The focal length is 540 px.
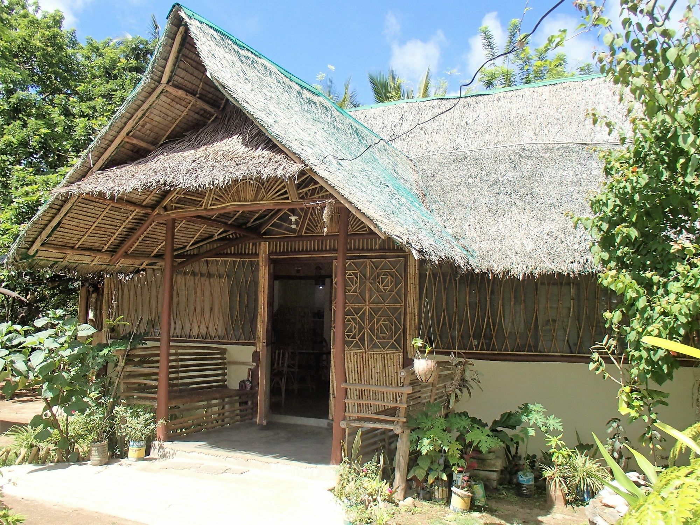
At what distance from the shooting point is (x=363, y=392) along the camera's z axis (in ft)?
20.7

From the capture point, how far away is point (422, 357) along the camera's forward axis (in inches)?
212

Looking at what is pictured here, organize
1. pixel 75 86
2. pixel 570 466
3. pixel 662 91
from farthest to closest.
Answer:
1. pixel 75 86
2. pixel 570 466
3. pixel 662 91

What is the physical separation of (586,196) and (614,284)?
6.79 ft

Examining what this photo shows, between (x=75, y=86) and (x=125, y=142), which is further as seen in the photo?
(x=75, y=86)

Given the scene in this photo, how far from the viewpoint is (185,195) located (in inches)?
232

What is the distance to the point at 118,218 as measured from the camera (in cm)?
617

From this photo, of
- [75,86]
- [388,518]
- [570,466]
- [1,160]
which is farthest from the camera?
[75,86]

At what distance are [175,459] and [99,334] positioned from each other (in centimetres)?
337

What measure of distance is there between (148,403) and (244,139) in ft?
10.2

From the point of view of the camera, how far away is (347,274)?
6504mm

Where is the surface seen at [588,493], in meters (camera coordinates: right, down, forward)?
(2.07, 2.01, 4.66)

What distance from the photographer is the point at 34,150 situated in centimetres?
998

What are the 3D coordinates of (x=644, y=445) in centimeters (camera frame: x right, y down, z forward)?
(224, 139, 407)

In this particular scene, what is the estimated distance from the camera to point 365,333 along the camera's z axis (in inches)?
250

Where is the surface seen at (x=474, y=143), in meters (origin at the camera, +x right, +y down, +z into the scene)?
(1.84, -1.76, 7.91)

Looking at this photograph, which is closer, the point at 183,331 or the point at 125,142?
the point at 125,142

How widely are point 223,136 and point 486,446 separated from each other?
3.69 m

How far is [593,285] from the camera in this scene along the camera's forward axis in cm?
567

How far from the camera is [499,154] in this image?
7.20 meters

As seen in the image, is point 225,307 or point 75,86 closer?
point 225,307

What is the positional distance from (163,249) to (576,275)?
17.0 feet

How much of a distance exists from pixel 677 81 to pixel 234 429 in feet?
18.0
